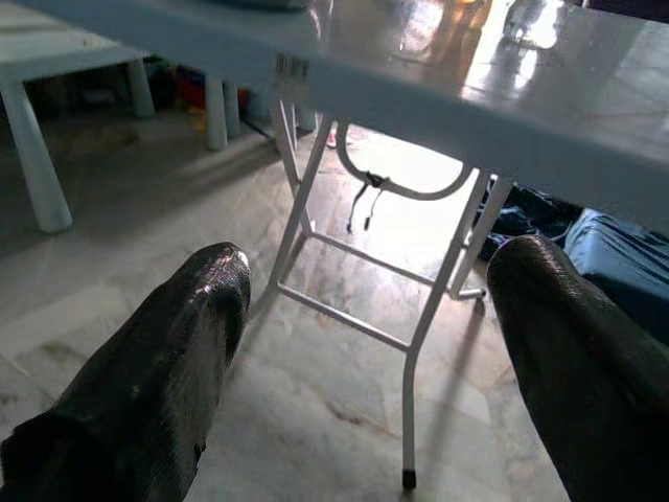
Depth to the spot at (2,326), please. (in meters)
0.935m
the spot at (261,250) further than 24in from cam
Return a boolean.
true
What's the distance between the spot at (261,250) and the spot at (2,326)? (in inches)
24.7in
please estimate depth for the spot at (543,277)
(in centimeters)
8.3cm
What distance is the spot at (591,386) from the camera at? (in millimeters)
68mm
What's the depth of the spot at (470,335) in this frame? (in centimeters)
109.6cm
